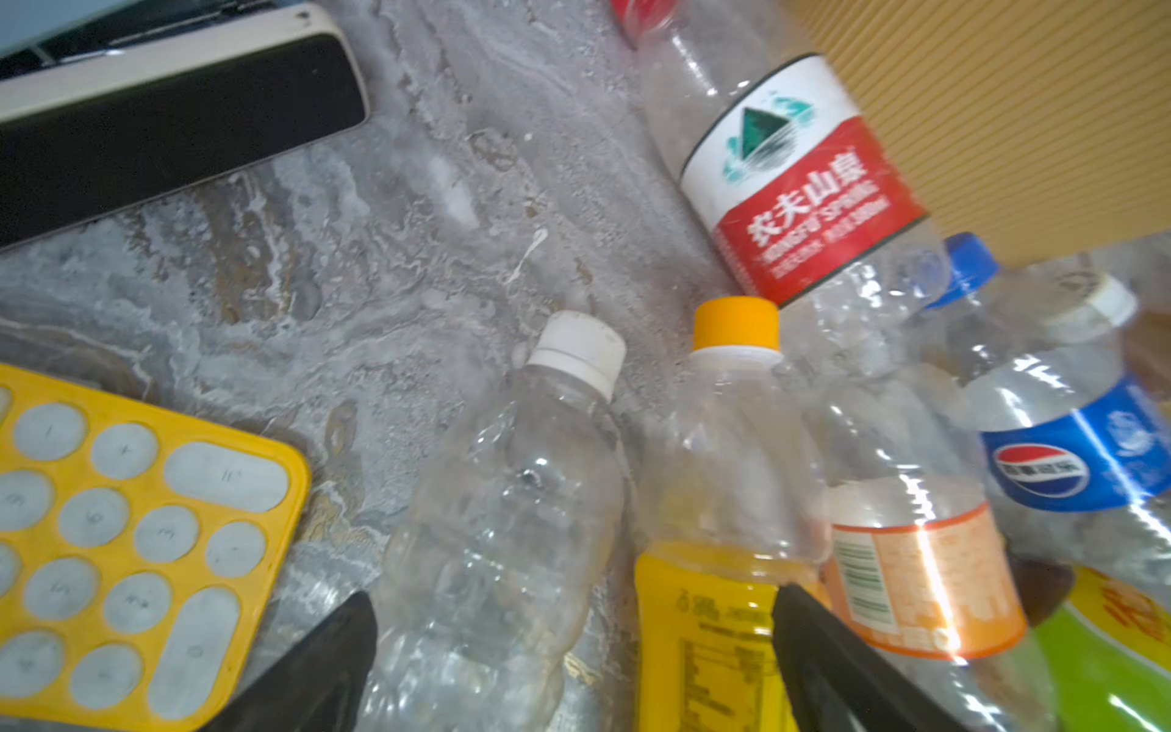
**Question:** What's the real length of the yellow cap located at (734,321), longest dimension? A rough figure will do.
**Answer:** Roughly 3 cm at its longest.

